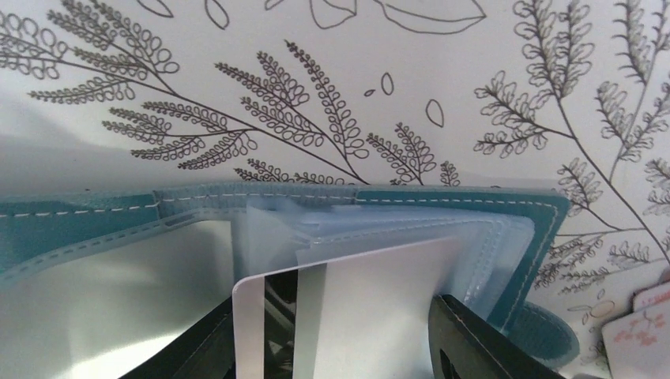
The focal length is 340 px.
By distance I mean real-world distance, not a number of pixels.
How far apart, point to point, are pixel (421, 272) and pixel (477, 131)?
Approximately 3.6 cm.
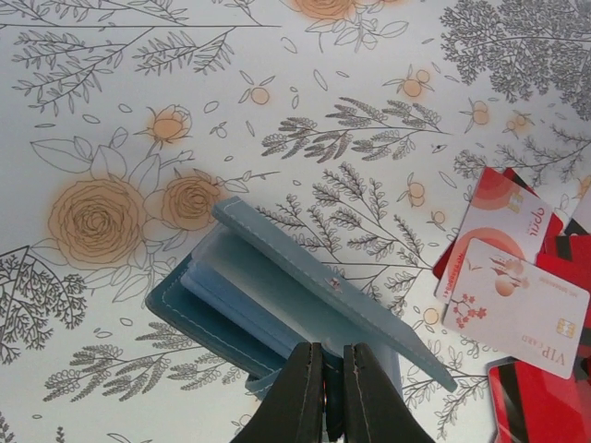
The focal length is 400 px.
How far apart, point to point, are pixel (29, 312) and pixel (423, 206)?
Approximately 19.5 cm.
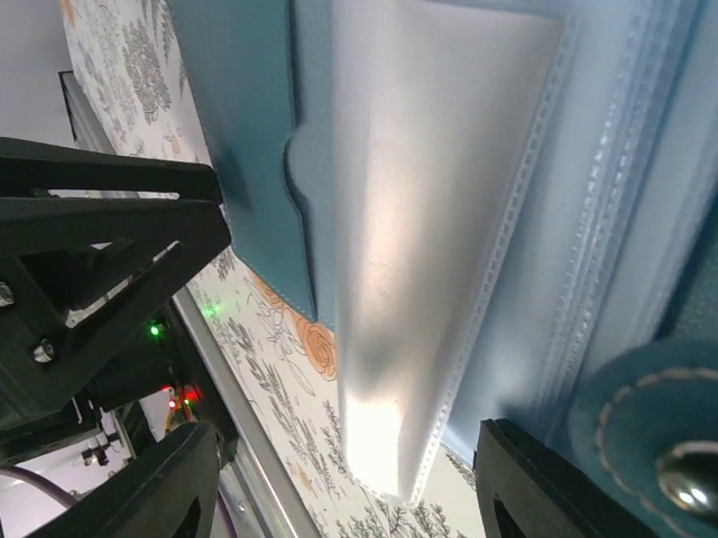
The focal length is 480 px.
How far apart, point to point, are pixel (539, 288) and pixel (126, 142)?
Approximately 33.2 cm.
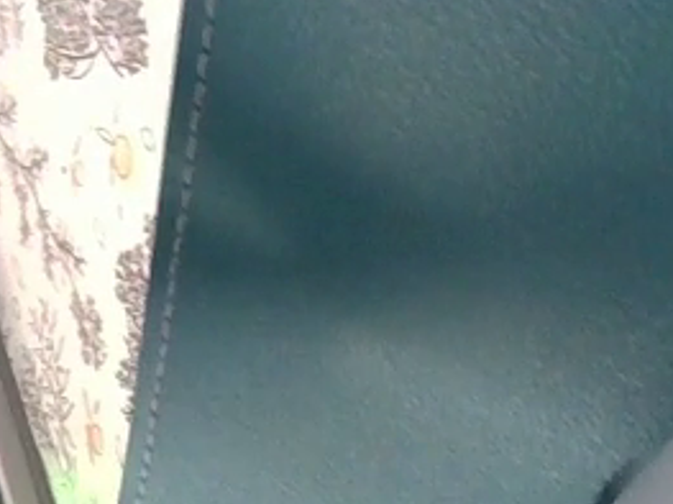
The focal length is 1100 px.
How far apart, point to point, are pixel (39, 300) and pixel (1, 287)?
Approximately 3.4 cm.
